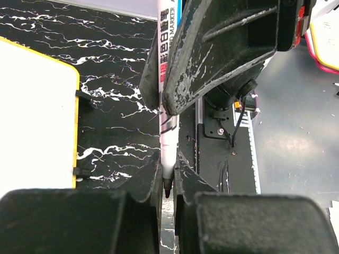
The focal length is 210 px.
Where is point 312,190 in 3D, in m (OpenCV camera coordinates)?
(0.302, 0.132, 0.435)

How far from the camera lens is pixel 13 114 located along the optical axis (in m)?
0.311

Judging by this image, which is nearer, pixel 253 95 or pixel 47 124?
pixel 47 124

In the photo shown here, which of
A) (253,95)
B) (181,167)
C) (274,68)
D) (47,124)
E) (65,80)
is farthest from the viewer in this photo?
(274,68)

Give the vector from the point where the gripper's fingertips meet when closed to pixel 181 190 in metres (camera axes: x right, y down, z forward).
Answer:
(0.006, 0.006, -0.064)

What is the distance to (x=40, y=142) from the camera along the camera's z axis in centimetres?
32.7

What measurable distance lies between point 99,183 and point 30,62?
0.244m

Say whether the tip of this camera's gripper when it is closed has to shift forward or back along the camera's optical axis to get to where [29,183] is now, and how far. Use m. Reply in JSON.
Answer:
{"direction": "forward", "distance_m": 0.150}

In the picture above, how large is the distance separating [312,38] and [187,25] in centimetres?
71.5

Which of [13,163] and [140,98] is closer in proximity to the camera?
[13,163]

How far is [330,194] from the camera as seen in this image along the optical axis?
43.9cm

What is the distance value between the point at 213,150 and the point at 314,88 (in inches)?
14.68

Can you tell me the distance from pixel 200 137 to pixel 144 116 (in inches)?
4.93

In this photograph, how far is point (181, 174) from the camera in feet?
0.346

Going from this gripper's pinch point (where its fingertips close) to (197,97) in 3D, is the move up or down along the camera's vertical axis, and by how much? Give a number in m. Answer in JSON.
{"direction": "up", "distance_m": 0.035}

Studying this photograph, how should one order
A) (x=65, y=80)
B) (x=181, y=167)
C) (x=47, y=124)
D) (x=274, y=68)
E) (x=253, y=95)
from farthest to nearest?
(x=274, y=68)
(x=253, y=95)
(x=65, y=80)
(x=47, y=124)
(x=181, y=167)

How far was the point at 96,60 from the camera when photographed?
1.553 ft

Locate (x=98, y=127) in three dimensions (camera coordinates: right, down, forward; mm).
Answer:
(-141, -2, 408)

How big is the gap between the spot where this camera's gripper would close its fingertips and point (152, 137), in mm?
274

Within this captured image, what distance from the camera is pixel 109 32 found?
517 millimetres

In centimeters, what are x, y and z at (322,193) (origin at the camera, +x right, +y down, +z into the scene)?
(32.6, 13.9, 43.6)

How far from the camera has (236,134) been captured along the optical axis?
45.3cm

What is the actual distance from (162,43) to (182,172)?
0.214 ft

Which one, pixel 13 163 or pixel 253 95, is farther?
pixel 253 95

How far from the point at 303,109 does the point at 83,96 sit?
52.8cm

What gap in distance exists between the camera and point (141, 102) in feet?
1.475

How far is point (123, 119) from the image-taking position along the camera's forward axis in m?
0.425
